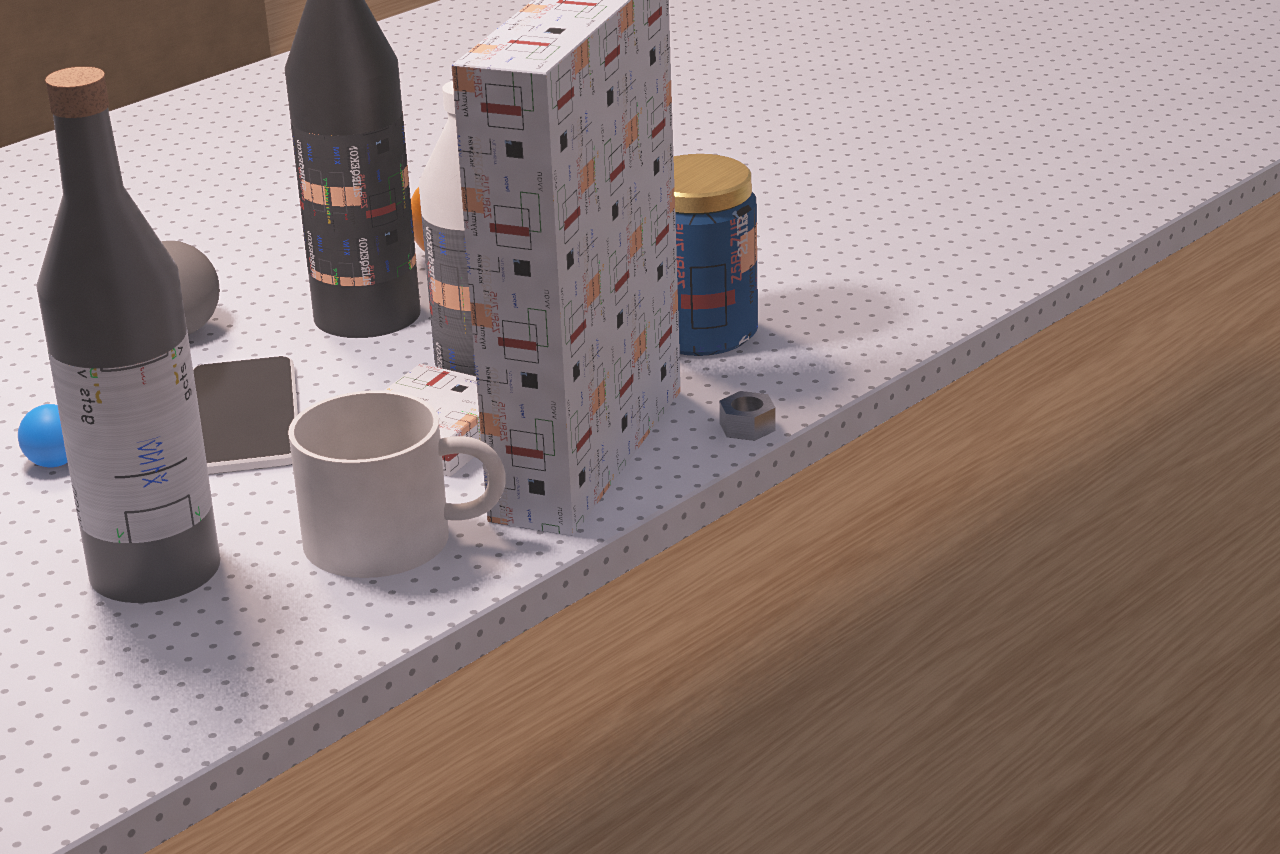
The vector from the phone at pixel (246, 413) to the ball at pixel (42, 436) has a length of 0.13 metres.
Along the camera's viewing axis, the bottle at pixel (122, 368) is 1.23 metres out.
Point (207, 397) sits 1.50 metres from the camera.
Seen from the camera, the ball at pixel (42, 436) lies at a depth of 1.41 metres.
